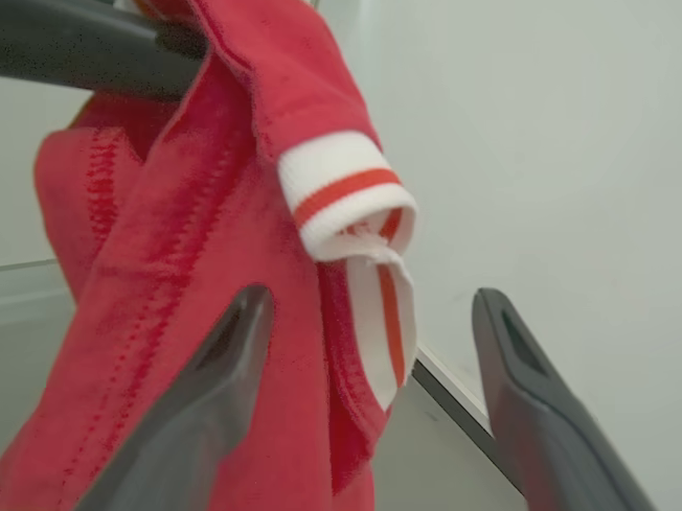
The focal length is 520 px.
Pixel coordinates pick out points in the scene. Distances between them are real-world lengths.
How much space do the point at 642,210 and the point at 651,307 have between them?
0.315ft

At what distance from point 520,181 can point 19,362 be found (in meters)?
0.673

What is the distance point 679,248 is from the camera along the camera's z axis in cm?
45.6

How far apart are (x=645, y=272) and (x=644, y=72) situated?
0.190 meters

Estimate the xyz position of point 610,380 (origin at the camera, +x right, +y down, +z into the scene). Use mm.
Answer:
(277, 130, 503)

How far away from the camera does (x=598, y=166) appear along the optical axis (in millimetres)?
506

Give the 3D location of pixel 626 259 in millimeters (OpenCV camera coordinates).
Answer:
(286, 4, 493)

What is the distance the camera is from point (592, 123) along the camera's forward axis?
1.657 feet

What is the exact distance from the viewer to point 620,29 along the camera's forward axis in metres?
0.471

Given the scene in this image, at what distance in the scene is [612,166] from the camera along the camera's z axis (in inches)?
19.49

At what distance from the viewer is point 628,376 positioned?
0.493 meters

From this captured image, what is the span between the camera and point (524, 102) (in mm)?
559

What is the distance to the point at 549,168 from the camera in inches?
21.49

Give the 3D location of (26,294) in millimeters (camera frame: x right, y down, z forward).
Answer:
(-438, 54, 737)

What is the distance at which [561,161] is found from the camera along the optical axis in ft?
1.755
